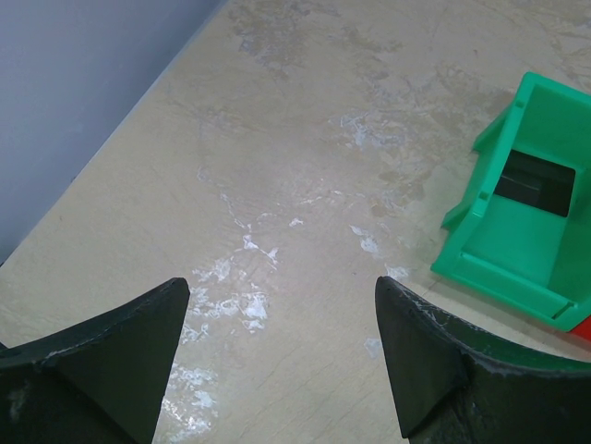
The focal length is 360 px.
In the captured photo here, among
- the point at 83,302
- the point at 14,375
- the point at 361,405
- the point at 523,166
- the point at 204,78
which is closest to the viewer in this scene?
the point at 14,375

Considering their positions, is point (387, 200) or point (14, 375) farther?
point (387, 200)

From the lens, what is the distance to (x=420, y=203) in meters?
0.35

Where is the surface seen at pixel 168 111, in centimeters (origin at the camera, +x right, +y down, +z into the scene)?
(-14.2, -12.3, 38.6)

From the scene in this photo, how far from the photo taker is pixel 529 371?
5.2 centimetres

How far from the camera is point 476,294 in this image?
12.95 inches

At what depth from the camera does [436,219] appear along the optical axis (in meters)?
0.35

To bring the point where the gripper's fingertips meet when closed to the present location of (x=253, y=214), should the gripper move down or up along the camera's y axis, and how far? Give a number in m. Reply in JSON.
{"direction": "up", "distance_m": 0.036}

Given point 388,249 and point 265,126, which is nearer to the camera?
point 388,249

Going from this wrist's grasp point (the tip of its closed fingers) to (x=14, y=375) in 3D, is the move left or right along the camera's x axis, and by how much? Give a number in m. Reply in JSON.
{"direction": "left", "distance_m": 0.037}

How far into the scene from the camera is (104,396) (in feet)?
0.27

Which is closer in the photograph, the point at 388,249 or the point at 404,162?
the point at 388,249

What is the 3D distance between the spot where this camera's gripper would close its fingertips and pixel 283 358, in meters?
0.19

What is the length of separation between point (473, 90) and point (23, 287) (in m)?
0.50

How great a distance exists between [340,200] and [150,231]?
7.45 inches

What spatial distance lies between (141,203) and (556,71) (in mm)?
467

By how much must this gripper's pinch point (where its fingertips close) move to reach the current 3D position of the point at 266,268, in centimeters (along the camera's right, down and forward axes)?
(-2.4, 1.6, 19.1)

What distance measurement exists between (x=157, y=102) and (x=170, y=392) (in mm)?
294

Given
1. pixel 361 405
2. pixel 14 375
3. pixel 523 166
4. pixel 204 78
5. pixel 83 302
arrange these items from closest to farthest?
pixel 14 375
pixel 361 405
pixel 83 302
pixel 523 166
pixel 204 78

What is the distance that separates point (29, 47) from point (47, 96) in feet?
0.14

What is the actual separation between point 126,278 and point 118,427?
276 mm

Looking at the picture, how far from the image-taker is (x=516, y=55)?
0.40m

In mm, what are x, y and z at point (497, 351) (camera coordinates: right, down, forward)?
(41, 26, 74)

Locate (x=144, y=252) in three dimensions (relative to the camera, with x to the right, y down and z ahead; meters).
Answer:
(-0.150, 0.027, 0.345)

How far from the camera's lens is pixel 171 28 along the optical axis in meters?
0.41

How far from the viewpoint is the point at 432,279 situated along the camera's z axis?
13.13 inches

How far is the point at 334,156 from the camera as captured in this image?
368mm
